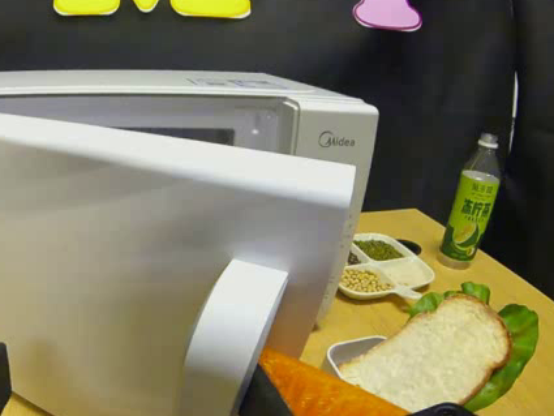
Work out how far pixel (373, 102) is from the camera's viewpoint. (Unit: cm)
77.9 cm.
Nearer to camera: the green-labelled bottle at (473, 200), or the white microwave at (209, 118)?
The white microwave.
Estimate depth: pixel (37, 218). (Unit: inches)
5.9 in.
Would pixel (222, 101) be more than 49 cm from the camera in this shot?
No.
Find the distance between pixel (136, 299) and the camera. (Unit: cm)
15.3 cm.
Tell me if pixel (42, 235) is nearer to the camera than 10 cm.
No.
